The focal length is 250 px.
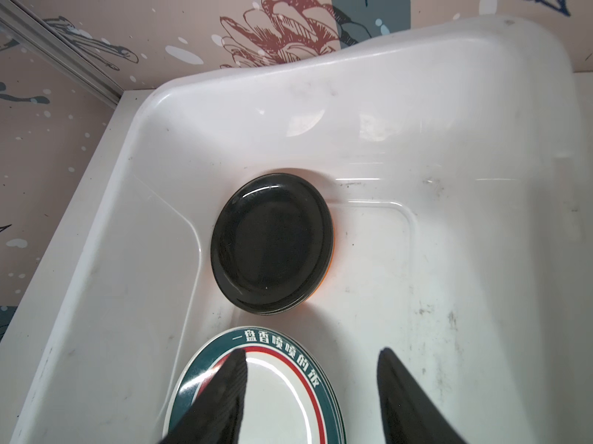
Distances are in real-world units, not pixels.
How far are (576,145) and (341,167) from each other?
0.655ft

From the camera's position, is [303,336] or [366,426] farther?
[303,336]

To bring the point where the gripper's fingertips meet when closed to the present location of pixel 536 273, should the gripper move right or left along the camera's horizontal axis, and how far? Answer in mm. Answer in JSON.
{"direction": "right", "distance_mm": 94}

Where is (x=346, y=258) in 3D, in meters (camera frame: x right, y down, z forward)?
(0.056, 0.037, 0.273)

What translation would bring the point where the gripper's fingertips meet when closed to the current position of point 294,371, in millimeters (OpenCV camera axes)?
(-6, 82, 142)

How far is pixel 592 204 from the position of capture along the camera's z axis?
95mm

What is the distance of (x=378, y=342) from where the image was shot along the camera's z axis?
23.8 centimetres

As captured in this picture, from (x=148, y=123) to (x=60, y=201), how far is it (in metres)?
0.487

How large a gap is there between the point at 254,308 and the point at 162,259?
107mm

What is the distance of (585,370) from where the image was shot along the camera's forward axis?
0.083 metres

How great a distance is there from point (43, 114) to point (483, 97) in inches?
28.68

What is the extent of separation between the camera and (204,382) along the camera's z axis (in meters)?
0.269

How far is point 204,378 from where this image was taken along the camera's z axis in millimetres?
269

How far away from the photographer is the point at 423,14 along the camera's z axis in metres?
0.260

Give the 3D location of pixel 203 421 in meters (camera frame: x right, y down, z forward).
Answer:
(-0.023, 0.047, 0.064)

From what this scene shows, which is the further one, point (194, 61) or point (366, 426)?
point (194, 61)

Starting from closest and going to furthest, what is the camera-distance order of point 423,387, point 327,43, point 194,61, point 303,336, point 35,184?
1. point 423,387
2. point 303,336
3. point 327,43
4. point 194,61
5. point 35,184

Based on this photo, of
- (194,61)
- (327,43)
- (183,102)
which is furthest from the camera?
(194,61)

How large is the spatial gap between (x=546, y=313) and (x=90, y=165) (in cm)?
69.3

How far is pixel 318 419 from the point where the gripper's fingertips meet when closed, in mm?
165

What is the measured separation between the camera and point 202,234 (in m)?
0.313

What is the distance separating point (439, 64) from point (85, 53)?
0.667 m

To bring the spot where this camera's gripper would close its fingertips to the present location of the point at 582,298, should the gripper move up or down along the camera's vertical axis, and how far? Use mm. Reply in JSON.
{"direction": "up", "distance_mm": 22}

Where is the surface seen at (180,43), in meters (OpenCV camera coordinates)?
(-0.187, -0.273, 0.416)

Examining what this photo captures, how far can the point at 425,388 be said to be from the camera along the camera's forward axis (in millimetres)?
212

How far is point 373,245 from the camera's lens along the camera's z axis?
0.872 feet
